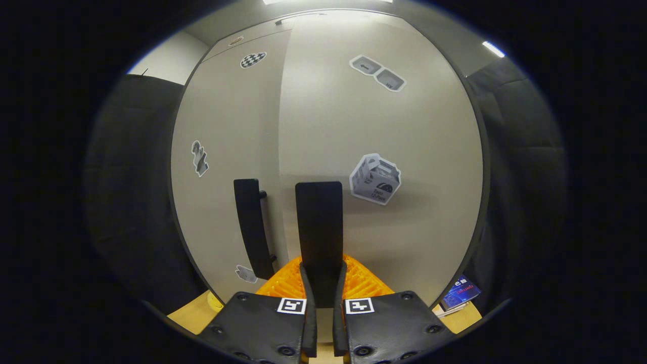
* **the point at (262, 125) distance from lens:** 17.2 centimeters.
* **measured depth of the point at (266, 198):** 17.7 centimeters.
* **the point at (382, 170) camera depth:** 13.5 centimeters.
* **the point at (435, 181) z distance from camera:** 13.5 centimeters.
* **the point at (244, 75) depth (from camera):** 16.6 centimeters.
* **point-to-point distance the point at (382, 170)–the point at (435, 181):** 6.0 centimeters.
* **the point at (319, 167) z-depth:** 13.9 centimeters.
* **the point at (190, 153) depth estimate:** 19.1 centimeters.
